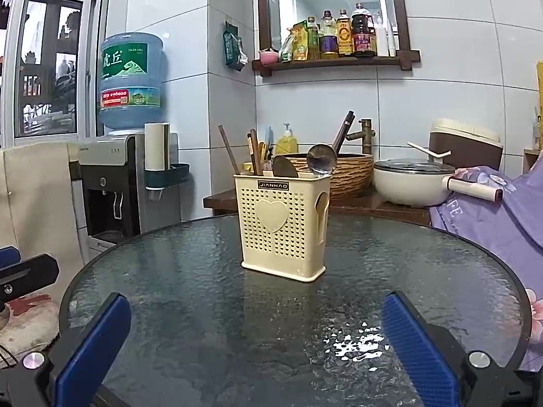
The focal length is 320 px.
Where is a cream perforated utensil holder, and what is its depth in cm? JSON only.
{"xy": [281, 212], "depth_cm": 46.1}
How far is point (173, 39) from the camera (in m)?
1.186
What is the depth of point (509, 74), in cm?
94.3
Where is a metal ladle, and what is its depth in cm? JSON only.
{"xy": [321, 159], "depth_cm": 44.8}
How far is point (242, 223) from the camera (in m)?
0.510
